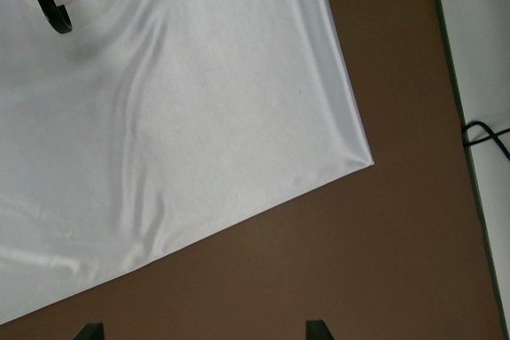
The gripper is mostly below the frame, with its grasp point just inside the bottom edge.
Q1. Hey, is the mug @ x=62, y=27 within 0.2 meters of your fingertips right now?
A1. no

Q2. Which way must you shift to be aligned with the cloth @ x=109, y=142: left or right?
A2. left

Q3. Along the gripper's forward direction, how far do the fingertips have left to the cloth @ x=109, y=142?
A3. 34 centimeters

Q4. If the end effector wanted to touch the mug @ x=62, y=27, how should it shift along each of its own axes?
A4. left by 18 centimeters, then up by 24 centimeters, then forward by 27 centimeters

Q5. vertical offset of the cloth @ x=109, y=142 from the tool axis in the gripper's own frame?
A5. up by 10 centimeters

